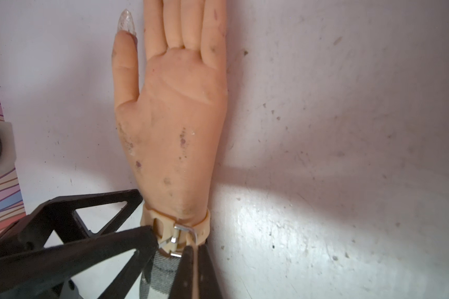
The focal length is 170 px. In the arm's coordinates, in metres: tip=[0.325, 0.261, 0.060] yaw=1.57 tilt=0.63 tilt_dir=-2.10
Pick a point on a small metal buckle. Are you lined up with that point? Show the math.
Small metal buckle: at (176, 233)
Where the gripper would land if lowered vertically: (235, 216)
Gap right in the image ~ -0.028 m
Gap up in the image ~ -0.004 m
Image right, in the arm's axes = (cos(yaw), sin(yaw)) = (cos(1.57), sin(1.57)) = (0.001, 1.000)
Image up, in the arm's axes = (-sin(yaw), cos(yaw)) = (-1.000, 0.001)
Move = gap right * image right + gap up * image up = -0.028 * (0.001, 1.000) + (-0.004) * (-1.000, 0.001) = (0.004, -0.028) m
Target = tip + move = (0.325, 0.261) + (0.004, -0.028) = (0.329, 0.233) m
Length of the move = sqrt(0.004**2 + (-0.028)**2) = 0.028 m
Lined up (within 0.02 m)? 0.028 >= 0.02, so no
